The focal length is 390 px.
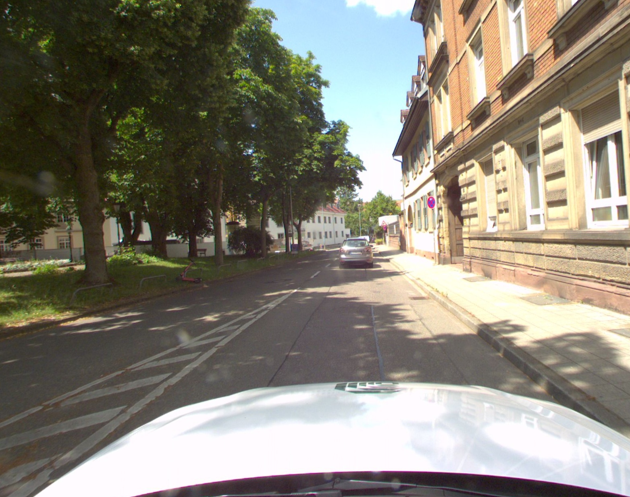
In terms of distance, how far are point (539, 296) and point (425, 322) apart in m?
2.82

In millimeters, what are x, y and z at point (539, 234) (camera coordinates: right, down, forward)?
(4855, -287, 7868)

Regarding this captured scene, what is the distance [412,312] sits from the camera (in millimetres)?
7732

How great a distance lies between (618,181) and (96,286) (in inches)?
524

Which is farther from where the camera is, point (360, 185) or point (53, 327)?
point (360, 185)

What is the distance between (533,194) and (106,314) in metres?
11.3

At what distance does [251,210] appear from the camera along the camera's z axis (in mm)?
43309

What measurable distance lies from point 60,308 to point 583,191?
1247 cm

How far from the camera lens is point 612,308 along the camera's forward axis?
18.5 ft

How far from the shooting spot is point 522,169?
8821 mm

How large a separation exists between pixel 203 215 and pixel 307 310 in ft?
120

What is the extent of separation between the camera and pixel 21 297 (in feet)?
40.5

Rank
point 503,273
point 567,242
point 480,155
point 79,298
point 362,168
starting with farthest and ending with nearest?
point 362,168 → point 79,298 → point 480,155 → point 503,273 → point 567,242

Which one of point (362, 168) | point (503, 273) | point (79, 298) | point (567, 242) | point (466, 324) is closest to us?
point (466, 324)

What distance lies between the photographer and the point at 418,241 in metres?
24.8

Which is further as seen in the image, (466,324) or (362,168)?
(362,168)

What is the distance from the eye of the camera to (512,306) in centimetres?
702

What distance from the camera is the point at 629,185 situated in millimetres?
5118

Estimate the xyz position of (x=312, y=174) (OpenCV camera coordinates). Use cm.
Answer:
(3, -547, 2931)

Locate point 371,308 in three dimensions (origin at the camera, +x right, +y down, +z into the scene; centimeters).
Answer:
(128, 130, 845)

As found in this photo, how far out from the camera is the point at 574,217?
667 centimetres

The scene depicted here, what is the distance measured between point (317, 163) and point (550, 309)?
970 inches

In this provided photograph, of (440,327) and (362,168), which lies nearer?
(440,327)
